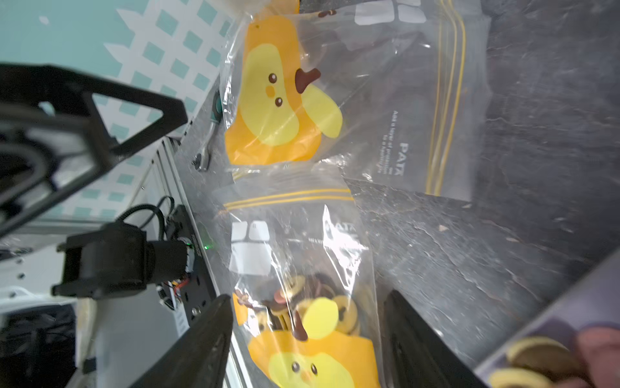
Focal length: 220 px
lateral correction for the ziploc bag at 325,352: Right
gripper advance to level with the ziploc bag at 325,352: 3cm
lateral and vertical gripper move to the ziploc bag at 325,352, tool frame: 2cm to the right; 9cm down
